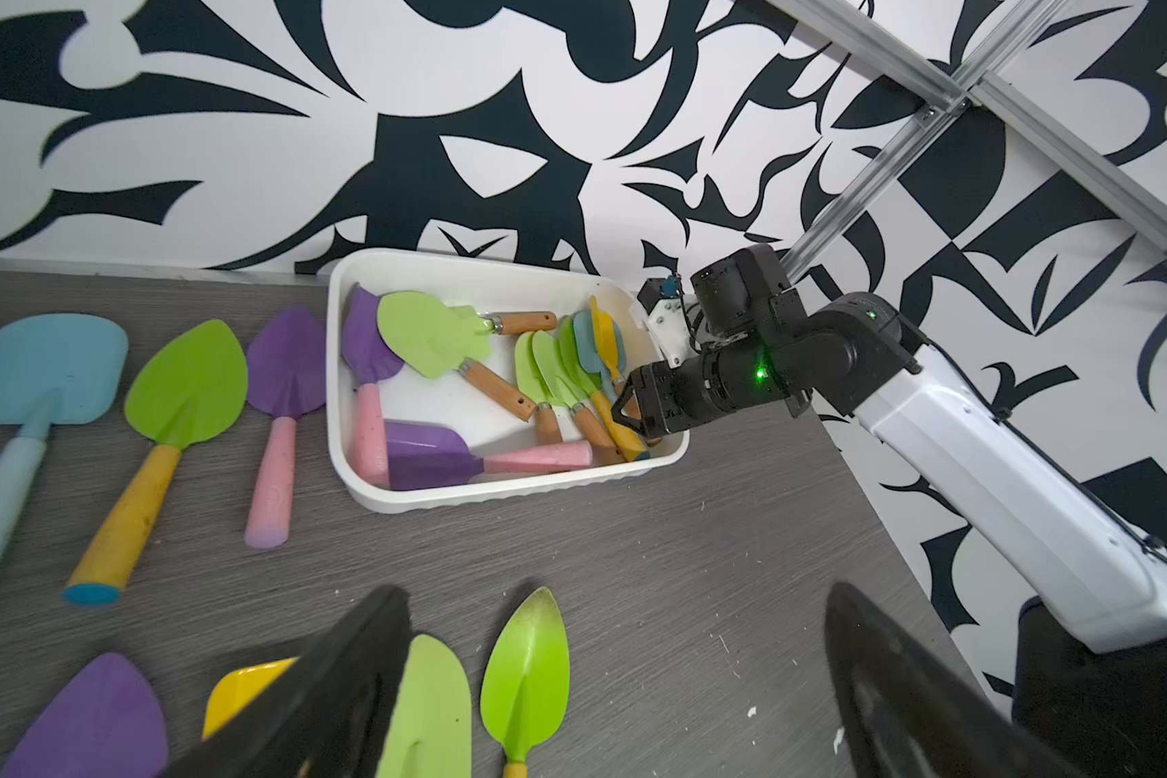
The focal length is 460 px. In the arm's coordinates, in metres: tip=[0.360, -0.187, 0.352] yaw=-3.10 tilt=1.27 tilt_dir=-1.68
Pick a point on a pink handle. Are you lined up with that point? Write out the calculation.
Pink handle: pixel (271, 499)
Where the gripper would land if it went straight down: (390, 760)
Error right in the picture ≈ -0.129 m
Error up in the picture ≈ 0.131 m
Picture right, in the arm's axes = (cos(yaw), sin(yaw)) = (cos(-3.10), sin(-3.10)) = (-0.999, -0.042)
Picture up, in the arm's axes = (-sin(yaw), cos(yaw)) = (0.042, -0.999)
Move = error right × picture right + error up × picture up = -0.129 × (-0.999, -0.042) + 0.131 × (0.042, -0.999) = (0.134, -0.125) m
Goal = tip + move = (0.360, -0.187) + (0.134, -0.125) = (0.494, -0.312) m
Length of the move = √(0.134² + (-0.125)²) = 0.183 m
Lined up (within 0.02 m)? 0.183 ≥ 0.02, so no
